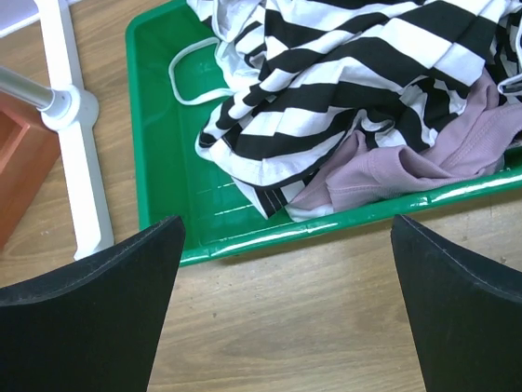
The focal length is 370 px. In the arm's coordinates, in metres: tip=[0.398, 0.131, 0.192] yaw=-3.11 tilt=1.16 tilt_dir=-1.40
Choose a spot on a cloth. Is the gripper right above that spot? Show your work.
Cloth: at (360, 175)
Going straight down, the gripper lands at: (357, 250)
Error right in the picture: about 0.016 m
Error up in the picture: about 0.047 m
Picture right, in the arm's axes = (cos(yaw), sin(yaw)) = (cos(-3.11), sin(-3.11)) = (-1.000, -0.032)
Picture up, in the arm's axes = (-sin(yaw), cos(yaw)) = (0.032, -1.000)
Move = error right * picture right + error up * picture up = 0.016 * (-1.000, -0.032) + 0.047 * (0.032, -1.000) = (-0.014, -0.048) m
Goal = tip + move = (0.398, 0.131) + (-0.014, -0.048) = (0.384, 0.083) m
Distance to move = sqrt((-0.014)^2 + (-0.048)^2) = 0.050 m
Lined up (within 0.02 m)? 0.050 >= 0.02, so no
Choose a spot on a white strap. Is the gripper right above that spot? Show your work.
White strap: at (216, 93)
Going straight down, the gripper lands at: (357, 250)
Error right in the picture: about -0.134 m
Error up in the picture: about 0.160 m
Picture right, in the arm's axes = (cos(yaw), sin(yaw)) = (cos(-3.11), sin(-3.11)) = (-1.000, -0.032)
Picture up, in the arm's axes = (-sin(yaw), cos(yaw)) = (0.032, -1.000)
Move = error right * picture right + error up * picture up = -0.134 * (-1.000, -0.032) + 0.160 * (0.032, -1.000) = (0.139, -0.156) m
Goal = tip + move = (0.398, 0.131) + (0.139, -0.156) = (0.537, -0.025) m
Distance to move = sqrt(0.139^2 + (-0.156)^2) = 0.209 m
Lined up (within 0.02 m)? 0.209 >= 0.02, so no
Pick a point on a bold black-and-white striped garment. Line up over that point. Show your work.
Bold black-and-white striped garment: at (341, 45)
Going straight down, the gripper lands at: (357, 250)
Error right in the picture: about 0.013 m (as if seen from straight overhead; perspective puts the point's pixel left of the landing spot)
Error up in the picture: about 0.130 m
Picture right, in the arm's axes = (cos(yaw), sin(yaw)) = (cos(-3.11), sin(-3.11)) = (-1.000, -0.032)
Picture up, in the arm's axes = (-sin(yaw), cos(yaw)) = (0.032, -1.000)
Move = error right * picture right + error up * picture up = 0.013 * (-1.000, -0.032) + 0.130 * (0.032, -1.000) = (-0.009, -0.130) m
Goal = tip + move = (0.398, 0.131) + (-0.009, -0.130) = (0.389, 0.001) m
Distance to move = sqrt((-0.009)^2 + (-0.130)^2) = 0.130 m
Lined up already (within 0.02 m)? 0.130 >= 0.02, so no
